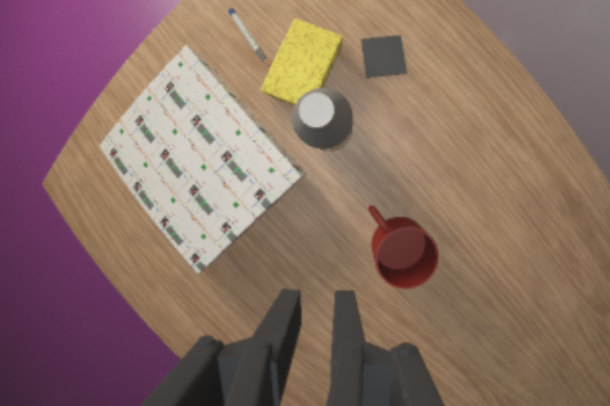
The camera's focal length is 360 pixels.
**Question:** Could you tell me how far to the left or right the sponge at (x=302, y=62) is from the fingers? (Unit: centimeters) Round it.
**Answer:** Close to 5 cm left.

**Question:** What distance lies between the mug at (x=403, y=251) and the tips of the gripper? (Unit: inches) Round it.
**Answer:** Estimated at 15 in.

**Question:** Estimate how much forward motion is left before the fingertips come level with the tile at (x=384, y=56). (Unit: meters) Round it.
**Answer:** 0.36 m or so.

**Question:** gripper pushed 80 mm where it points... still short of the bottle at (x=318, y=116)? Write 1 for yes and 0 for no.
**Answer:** 1

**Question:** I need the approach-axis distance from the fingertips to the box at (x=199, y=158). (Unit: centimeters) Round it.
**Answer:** Roughly 31 cm ahead of the tips.

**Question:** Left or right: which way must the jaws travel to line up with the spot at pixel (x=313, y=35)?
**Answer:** For the spot at pixel (x=313, y=35), it's left.

